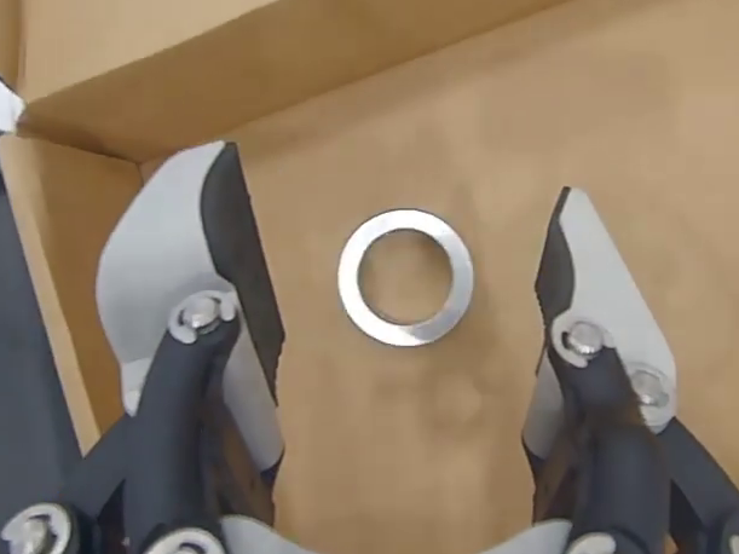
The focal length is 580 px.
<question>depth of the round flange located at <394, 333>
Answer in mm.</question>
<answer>221 mm</answer>
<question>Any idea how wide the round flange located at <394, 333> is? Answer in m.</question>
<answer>0.052 m</answer>
